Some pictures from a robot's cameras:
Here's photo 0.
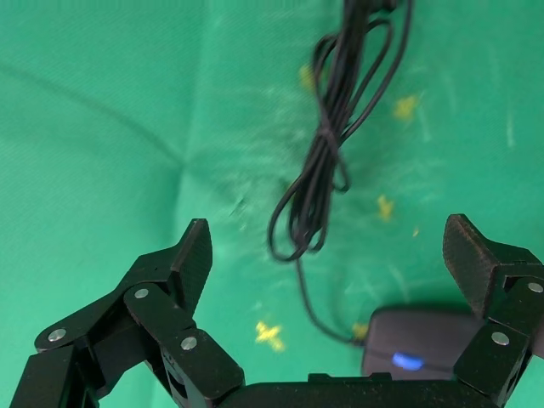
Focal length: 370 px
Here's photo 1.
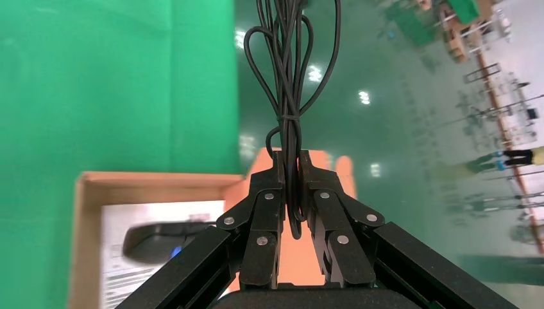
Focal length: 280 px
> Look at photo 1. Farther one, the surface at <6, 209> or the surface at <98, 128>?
the surface at <98, 128>
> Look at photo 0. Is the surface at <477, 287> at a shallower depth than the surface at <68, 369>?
no
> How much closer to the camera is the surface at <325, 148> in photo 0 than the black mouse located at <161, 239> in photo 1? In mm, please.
98 millimetres
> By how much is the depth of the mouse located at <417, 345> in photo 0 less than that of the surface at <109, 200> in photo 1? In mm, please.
86 millimetres
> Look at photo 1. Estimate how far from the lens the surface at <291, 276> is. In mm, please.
about 352 millimetres
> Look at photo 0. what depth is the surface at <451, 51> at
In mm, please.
about 214 millimetres
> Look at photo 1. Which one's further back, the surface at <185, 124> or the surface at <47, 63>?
the surface at <185, 124>
